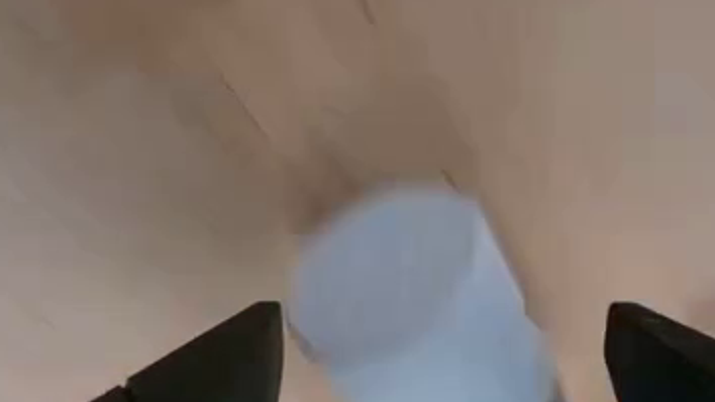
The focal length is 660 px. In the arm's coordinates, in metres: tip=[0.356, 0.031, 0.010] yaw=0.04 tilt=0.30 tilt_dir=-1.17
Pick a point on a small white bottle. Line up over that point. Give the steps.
Small white bottle: pixel (427, 360)
Spot straight below the gripper: (451, 327)
Error right in the picture ≈ -0.006 m
Error up in the picture ≈ 0.003 m
Picture right, in the arm's axes = (cos(yaw), sin(yaw)) = (cos(0.04), sin(0.04)) = (0.999, 0.040)
Picture up, in the arm's axes = (-sin(yaw), cos(yaw)) = (-0.040, 0.999)
Move = error right × picture right + error up × picture up = -0.006 × (0.999, 0.040) + 0.003 × (-0.040, 0.999) = (-0.006, 0.003) m
Target = tip + move = (0.356, 0.031) + (-0.006, 0.003) = (0.350, 0.034) m
Length of the move = √((-0.006)² + 0.003²) = 0.007 m
Lined up already (within 0.02 m)? 0.007 < 0.02, so yes
